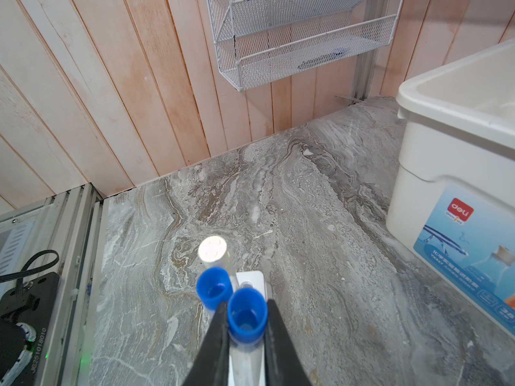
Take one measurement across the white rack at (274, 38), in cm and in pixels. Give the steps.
Physical size ≈ 32.6 cm
Edge pixels: (215, 45), (383, 45)
Size in pixels = 383 − 215 = 168 px
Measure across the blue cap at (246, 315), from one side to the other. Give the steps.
Physical size ≈ 1.5 cm
Edge pixels: (228, 315), (267, 315)
Size in pixels = 267 − 228 = 39 px
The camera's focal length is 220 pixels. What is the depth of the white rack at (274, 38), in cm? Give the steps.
Depth = focal length × physical size ÷ size in pixels = 220 × 32.6 ÷ 168 = 42.7 cm
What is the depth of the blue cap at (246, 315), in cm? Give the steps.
Depth = focal length × physical size ÷ size in pixels = 220 × 1.5 ÷ 39 = 8.5 cm
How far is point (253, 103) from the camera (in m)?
0.533
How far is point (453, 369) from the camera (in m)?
0.185
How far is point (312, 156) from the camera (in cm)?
42.7
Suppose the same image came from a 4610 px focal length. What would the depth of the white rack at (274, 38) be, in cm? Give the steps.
Depth = focal length × physical size ÷ size in pixels = 4610 × 32.6 ÷ 168 = 894.6 cm
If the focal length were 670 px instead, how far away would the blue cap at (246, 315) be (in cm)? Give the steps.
Depth = focal length × physical size ÷ size in pixels = 670 × 1.5 ÷ 39 = 25.8 cm
